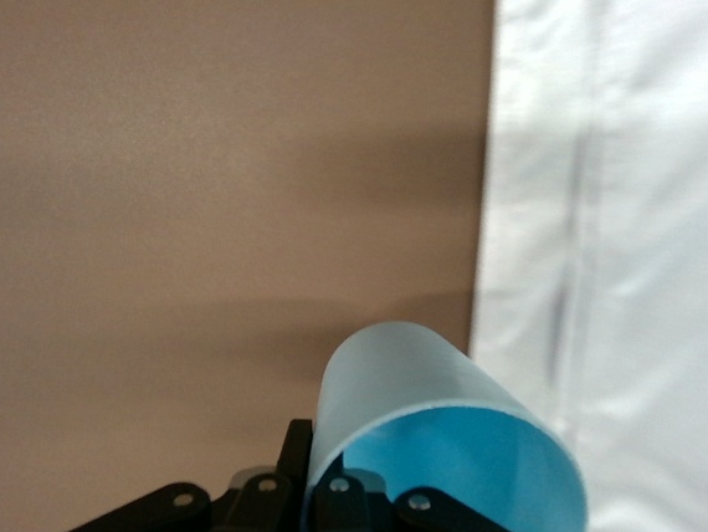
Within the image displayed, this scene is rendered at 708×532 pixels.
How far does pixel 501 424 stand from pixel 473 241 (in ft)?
0.284

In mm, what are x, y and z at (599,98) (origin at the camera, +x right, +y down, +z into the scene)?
(106, -72, 210)

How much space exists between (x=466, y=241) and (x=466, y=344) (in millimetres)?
52

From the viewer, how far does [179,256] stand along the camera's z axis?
0.228 metres

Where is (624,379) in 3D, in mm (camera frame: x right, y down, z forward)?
(135, 57, 240)

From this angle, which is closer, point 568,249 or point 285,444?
point 285,444

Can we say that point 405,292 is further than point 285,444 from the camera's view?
Yes

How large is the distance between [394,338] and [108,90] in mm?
166

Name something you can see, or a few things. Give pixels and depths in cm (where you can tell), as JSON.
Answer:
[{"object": "cloth", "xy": [615, 262], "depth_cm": 22.7}, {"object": "cup", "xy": [441, 412]}]

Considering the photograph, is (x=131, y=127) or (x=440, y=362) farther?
(x=131, y=127)

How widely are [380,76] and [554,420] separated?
18.8 cm

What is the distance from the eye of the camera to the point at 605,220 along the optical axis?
22.2 cm

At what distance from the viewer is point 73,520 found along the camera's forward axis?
0.262 meters

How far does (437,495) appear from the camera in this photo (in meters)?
0.110

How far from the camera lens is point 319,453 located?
130 mm

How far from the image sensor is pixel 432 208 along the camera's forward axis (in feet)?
0.732

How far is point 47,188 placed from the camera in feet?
0.726

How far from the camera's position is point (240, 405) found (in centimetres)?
24.6
